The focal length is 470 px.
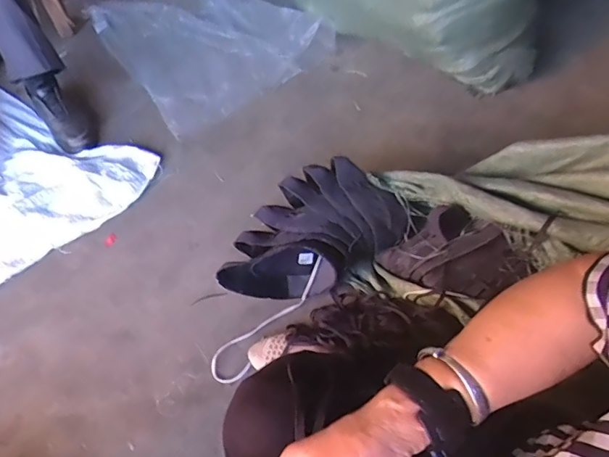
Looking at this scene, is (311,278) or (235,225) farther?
(235,225)

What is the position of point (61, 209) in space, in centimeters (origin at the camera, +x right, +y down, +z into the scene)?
(-58.1, -4.6, 111.8)

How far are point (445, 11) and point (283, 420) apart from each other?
1.244 m

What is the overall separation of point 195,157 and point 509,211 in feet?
2.519

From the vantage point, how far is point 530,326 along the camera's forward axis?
33.7cm

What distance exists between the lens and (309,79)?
1.362m

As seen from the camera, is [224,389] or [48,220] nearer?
[224,389]

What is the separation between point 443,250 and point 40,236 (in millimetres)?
896

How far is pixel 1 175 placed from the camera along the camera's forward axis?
1.202 meters

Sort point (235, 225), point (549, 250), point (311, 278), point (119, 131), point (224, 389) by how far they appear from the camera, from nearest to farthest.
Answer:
point (549, 250), point (224, 389), point (311, 278), point (235, 225), point (119, 131)

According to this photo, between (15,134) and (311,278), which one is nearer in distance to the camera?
(311,278)

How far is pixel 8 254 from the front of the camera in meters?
1.063

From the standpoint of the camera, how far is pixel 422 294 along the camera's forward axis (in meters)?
0.846

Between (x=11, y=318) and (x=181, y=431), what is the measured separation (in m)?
0.445

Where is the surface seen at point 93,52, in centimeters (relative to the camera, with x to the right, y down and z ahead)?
(-68.3, -57.0, 151.7)

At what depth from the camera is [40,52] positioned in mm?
1203

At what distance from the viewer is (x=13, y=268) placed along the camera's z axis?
1.046 meters

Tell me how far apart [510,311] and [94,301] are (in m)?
0.871

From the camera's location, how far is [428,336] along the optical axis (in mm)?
795

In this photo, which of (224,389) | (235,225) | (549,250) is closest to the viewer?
(549,250)

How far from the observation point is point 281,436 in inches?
16.12

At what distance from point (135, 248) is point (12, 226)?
28.6cm

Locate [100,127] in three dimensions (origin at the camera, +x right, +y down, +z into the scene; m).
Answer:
(-0.560, -0.278, 1.285)
